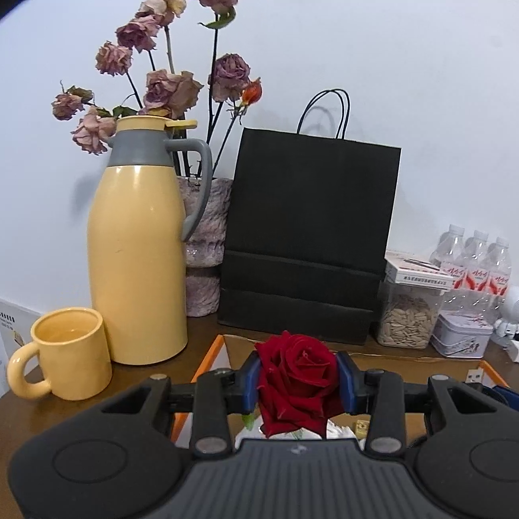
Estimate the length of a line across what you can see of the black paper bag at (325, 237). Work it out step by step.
Real size ≈ 24.9 cm
Edge pixels: (227, 224), (385, 246)
Size in the image = √((385 − 227)² + (246 − 224)²) = 160 px
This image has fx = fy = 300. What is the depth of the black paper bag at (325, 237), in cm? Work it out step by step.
Depth = focal length × real size ÷ size in the image = 300 × 24.9 ÷ 160 = 46.7 cm
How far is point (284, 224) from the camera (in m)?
0.450
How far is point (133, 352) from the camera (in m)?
0.328
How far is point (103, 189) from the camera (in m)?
0.283
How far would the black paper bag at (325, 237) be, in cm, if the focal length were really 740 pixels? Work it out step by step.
Depth = focal length × real size ÷ size in the image = 740 × 24.9 ÷ 160 = 115.2 cm
